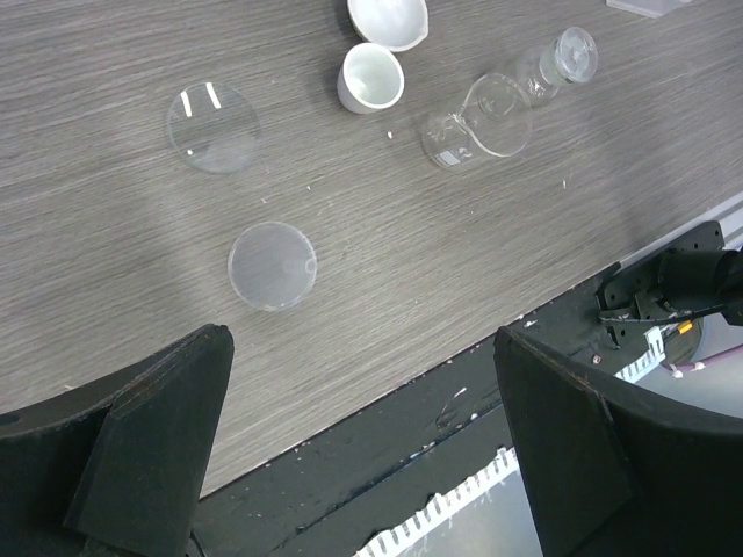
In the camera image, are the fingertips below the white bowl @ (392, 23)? Yes.
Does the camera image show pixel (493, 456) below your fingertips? Yes.
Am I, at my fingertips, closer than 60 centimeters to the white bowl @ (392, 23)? Yes.
